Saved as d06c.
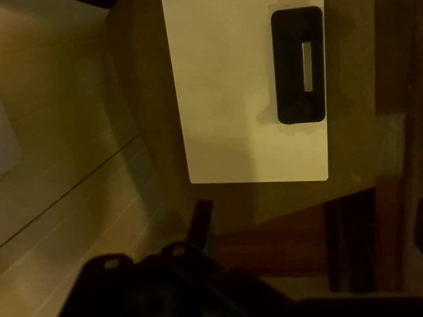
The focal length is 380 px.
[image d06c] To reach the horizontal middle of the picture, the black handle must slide left.
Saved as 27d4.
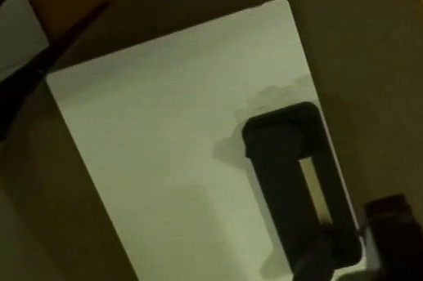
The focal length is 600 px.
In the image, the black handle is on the right.
